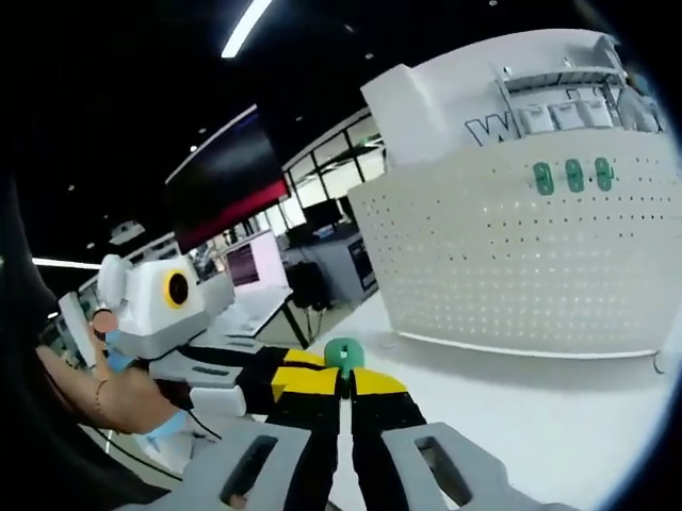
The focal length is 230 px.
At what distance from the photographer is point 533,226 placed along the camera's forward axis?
236 millimetres

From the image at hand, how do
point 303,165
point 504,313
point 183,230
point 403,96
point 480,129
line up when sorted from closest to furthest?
1. point 504,313
2. point 183,230
3. point 480,129
4. point 403,96
5. point 303,165

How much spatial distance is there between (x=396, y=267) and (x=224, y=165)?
0.64 m

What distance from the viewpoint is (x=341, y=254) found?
2506 mm

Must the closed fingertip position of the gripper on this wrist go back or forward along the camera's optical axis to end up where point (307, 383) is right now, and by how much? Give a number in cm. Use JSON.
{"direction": "back", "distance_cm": 4.2}

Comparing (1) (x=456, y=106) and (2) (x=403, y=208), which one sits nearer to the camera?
(2) (x=403, y=208)

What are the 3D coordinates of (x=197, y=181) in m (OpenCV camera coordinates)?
(-0.549, -0.307, 0.671)

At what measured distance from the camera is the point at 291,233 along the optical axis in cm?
309.8

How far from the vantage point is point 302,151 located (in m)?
4.53

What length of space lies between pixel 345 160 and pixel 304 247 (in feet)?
7.33

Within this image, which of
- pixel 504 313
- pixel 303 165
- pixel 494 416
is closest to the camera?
pixel 494 416

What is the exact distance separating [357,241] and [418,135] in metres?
1.48

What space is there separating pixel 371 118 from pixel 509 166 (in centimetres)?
384.2

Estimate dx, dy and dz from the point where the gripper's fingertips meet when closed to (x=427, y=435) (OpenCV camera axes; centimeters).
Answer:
(1.3, -0.4, -7.8)

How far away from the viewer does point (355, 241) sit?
8.273ft

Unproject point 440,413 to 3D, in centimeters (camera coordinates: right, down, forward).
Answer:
(15.8, 24.9, 29.0)

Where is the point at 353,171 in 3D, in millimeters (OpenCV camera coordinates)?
(155, -1755, 4067)

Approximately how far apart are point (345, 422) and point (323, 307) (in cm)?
248.9

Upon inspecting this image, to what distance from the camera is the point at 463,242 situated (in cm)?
33.3

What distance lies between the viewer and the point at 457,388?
32.4cm

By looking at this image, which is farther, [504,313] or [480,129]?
[480,129]

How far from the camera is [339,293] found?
276.7 cm

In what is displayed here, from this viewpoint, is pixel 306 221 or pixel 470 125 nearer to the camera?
pixel 470 125

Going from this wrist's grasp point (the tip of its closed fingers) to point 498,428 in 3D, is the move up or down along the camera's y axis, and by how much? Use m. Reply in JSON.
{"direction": "down", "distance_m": 0.191}

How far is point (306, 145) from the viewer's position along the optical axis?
4256 millimetres

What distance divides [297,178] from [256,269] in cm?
483.4

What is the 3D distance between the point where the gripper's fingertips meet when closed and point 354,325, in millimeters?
560
